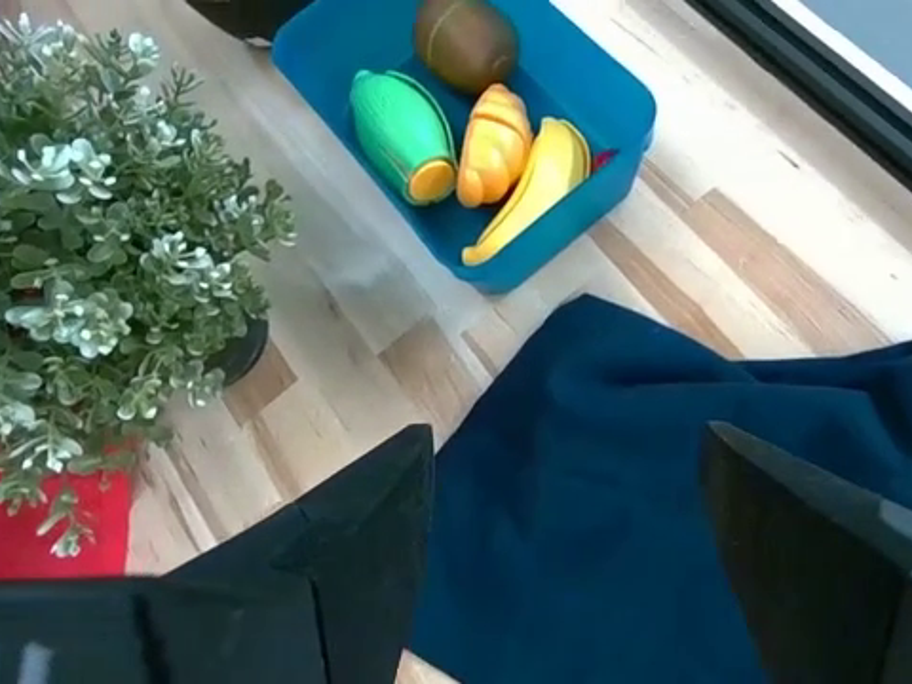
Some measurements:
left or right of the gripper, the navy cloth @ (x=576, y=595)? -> Right
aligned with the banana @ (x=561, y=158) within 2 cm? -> No
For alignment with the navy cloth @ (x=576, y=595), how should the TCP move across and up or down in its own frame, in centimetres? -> Right: 1.8 cm; down: 16.1 cm
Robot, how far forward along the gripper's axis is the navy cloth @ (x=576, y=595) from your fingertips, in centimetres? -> Approximately 13.8 cm
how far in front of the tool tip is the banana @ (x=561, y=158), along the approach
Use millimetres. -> Approximately 246 mm
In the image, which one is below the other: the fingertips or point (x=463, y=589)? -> Point (x=463, y=589)
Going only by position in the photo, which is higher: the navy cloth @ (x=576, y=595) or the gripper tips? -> The gripper tips
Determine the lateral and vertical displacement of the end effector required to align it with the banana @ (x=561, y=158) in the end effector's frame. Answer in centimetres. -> Right: 1.3 cm; up: 3.2 cm
